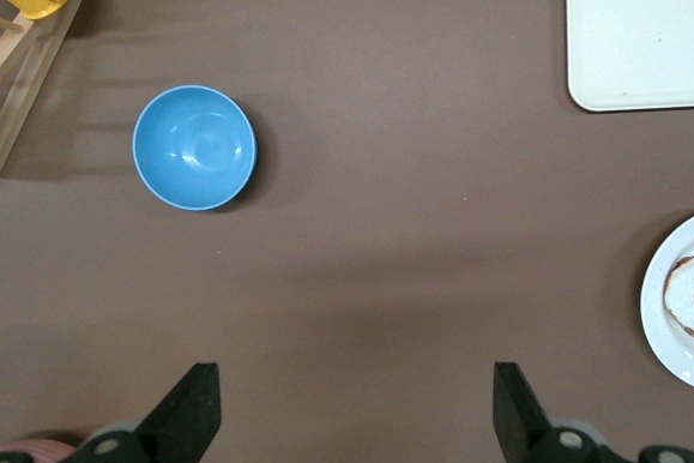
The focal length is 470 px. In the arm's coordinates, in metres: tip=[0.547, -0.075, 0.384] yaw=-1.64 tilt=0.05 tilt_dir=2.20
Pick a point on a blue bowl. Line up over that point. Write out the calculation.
Blue bowl: at (195, 150)
Where the gripper would land: (392, 210)
Error right in the picture: about -0.228 m
Error up in the picture: about 0.074 m
Picture right, in the arm's axes = (cos(yaw), sin(yaw)) = (cos(-1.64), sin(-1.64)) = (-0.069, -0.998)
Picture up, in the arm's axes = (-sin(yaw), cos(yaw)) = (0.998, -0.069)
Move = error right * picture right + error up * picture up = -0.228 * (-0.069, -0.998) + 0.074 * (0.998, -0.069) = (0.090, 0.222) m
Target = tip + move = (0.547, -0.075) + (0.090, 0.222) = (0.637, 0.147) m
Length of the move = sqrt(0.090^2 + 0.222^2) = 0.240 m
Lined up already (within 0.02 m)? 0.240 >= 0.02, so no
